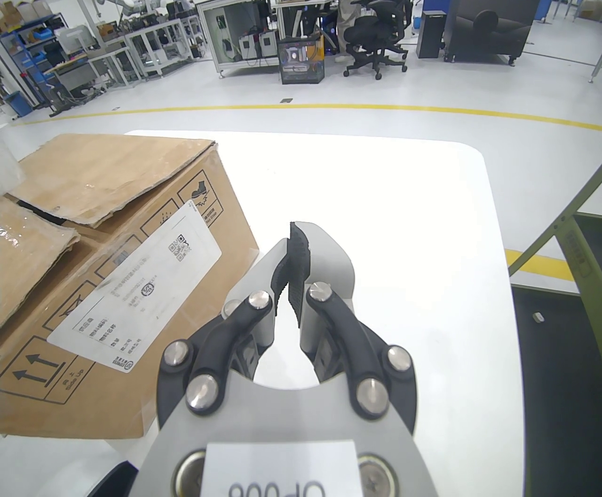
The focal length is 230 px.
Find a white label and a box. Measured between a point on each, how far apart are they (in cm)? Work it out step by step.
White label: at (118, 321), depth ~ 15.5 cm
Box: at (115, 188), depth ~ 16.2 cm
Difference across the image ~ 9.5 cm
Depth difference = 16.2 - 15.5 = 0.7 cm
Straight-line distance = sqrt(difference across the image**2 + depth difference**2) = sqrt(9.5**2 + 0.7**2) = 9.5 cm
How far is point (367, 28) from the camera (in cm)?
219.0
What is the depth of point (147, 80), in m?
3.904
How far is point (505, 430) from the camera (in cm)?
16.2
